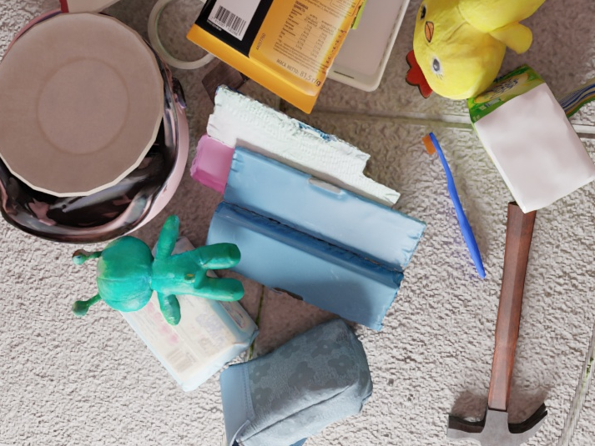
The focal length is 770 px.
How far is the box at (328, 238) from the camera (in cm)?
87.4
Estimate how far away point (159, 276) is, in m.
0.825
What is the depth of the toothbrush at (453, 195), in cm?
88.3
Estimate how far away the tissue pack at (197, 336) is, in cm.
93.3
